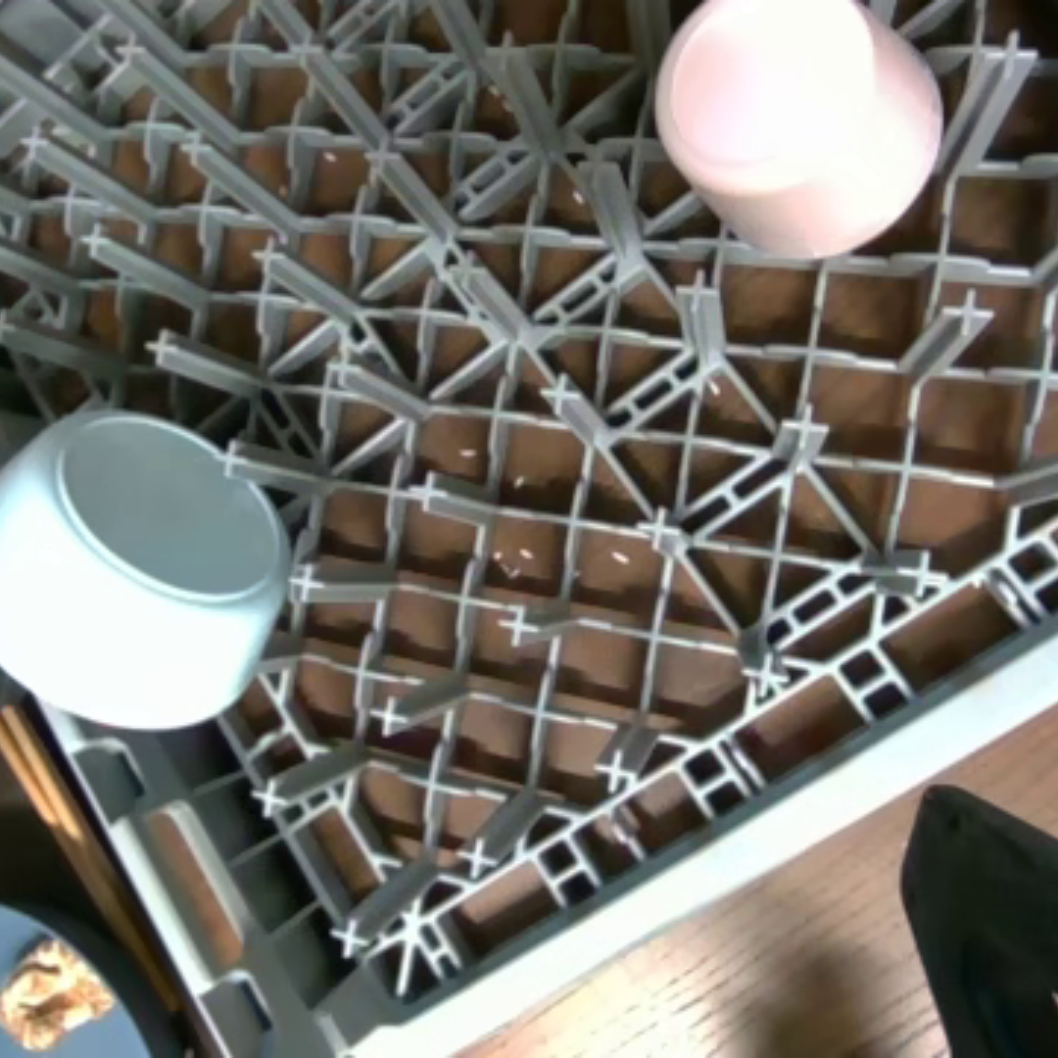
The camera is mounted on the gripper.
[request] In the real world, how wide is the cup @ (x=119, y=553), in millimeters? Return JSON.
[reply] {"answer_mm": 107}
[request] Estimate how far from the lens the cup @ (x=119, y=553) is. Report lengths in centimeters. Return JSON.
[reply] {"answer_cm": 29.6}
